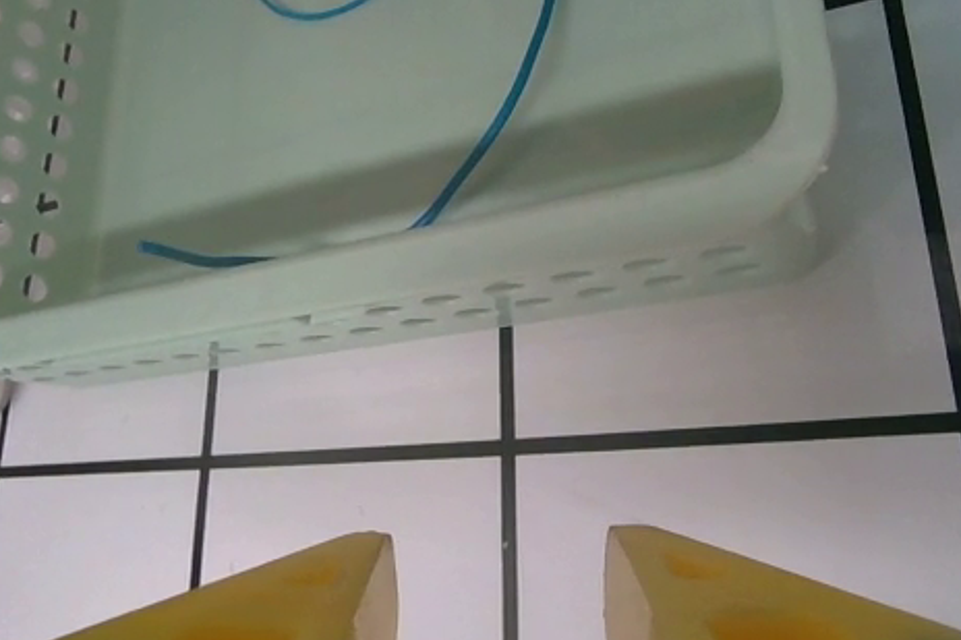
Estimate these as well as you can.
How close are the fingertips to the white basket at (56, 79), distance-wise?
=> Around 0.273 metres.
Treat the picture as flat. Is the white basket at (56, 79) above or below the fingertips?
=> Above.
